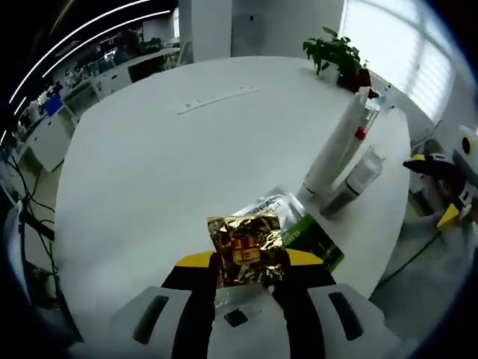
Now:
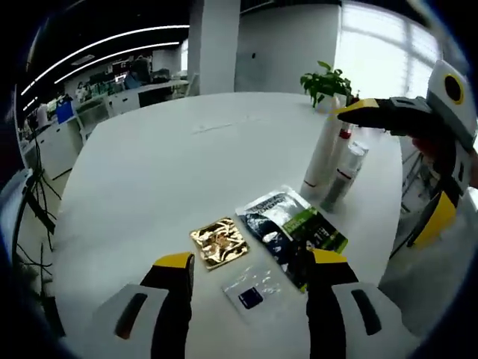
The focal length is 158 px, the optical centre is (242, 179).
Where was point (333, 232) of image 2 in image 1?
[329, 247]
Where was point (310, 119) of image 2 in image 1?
[313, 90]
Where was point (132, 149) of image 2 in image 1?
[114, 142]
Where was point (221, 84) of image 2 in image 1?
[216, 48]
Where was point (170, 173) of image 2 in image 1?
[151, 173]
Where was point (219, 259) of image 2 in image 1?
hidden
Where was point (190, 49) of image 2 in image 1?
[181, 17]
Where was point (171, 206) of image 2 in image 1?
[153, 218]
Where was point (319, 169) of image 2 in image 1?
[323, 176]
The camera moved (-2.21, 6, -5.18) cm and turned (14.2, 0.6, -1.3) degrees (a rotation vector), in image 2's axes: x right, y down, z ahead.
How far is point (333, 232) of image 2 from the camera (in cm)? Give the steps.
Same point in image 1: (329, 247)
Lens distortion: too large to triangulate
Estimated depth ≈ 21.2 cm
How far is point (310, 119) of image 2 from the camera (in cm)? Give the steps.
Same point in image 1: (313, 90)
Lens distortion: too large to triangulate
Estimated depth ≈ 68.4 cm
